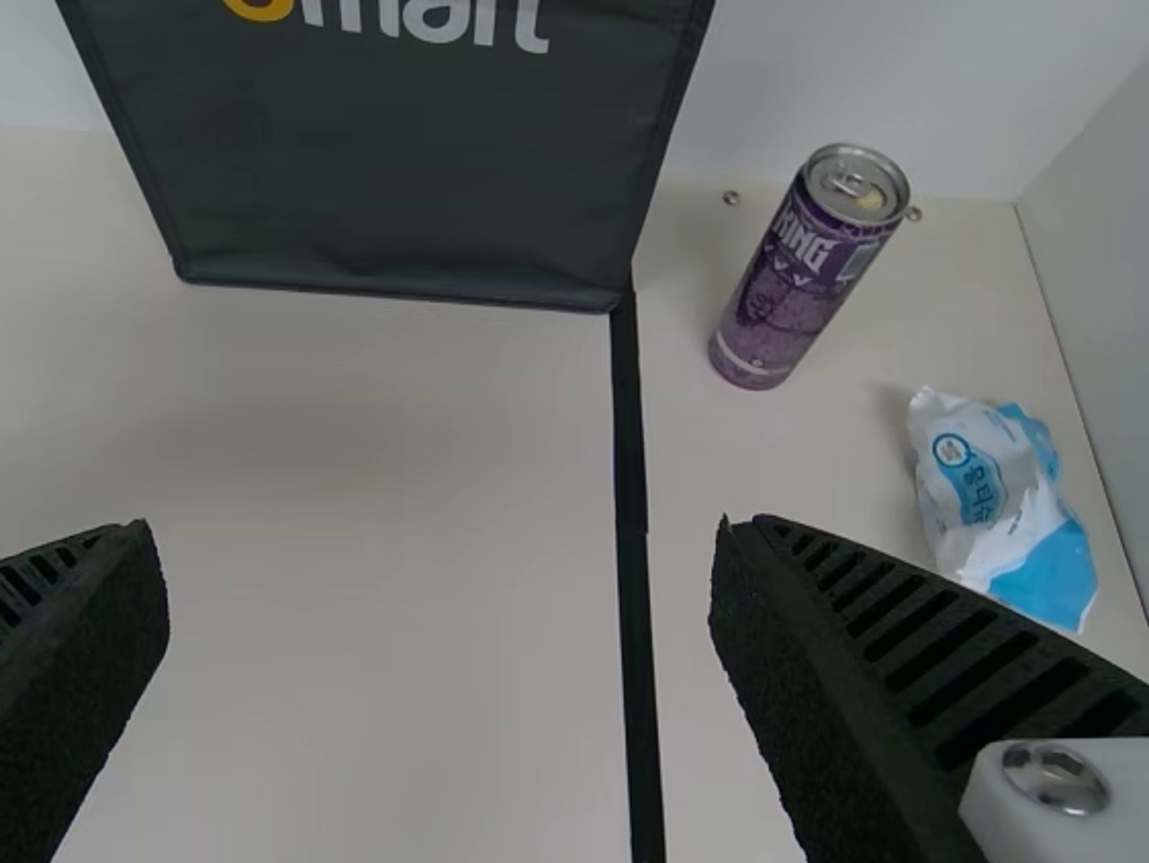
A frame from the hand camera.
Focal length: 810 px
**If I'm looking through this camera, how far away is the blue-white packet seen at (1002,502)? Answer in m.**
0.44 m.

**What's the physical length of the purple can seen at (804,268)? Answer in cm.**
16 cm.

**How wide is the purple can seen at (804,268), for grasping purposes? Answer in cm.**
6 cm.

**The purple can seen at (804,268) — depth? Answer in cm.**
42 cm.

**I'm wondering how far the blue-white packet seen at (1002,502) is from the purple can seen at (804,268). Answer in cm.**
17 cm.

